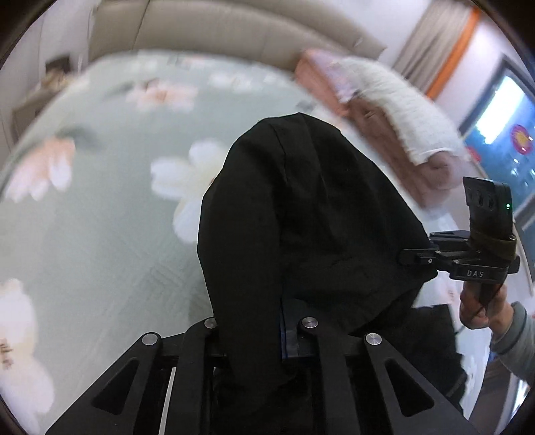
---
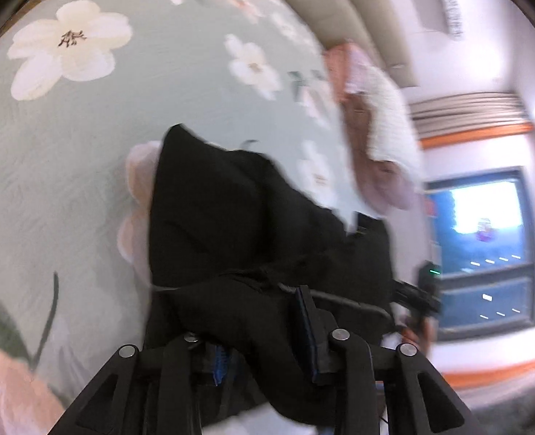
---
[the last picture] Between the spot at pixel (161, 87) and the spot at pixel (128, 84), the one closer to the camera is the spot at pixel (128, 84).
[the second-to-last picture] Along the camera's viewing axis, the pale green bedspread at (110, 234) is eight inches out.
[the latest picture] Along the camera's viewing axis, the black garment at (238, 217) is eight inches out.
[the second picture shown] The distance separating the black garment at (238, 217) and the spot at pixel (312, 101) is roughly twenty-six inches.
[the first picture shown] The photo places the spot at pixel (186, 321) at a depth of seven inches.
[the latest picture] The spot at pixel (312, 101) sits twenty-seven inches from the camera.
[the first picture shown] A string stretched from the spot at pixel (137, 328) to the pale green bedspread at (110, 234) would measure four inches.
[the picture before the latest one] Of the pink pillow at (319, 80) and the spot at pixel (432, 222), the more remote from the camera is the pink pillow at (319, 80).
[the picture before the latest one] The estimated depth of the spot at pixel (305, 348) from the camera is three inches.
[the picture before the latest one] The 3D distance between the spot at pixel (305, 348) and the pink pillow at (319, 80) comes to forty-four inches.
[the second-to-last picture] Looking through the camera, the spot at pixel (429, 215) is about twenty-four inches away.
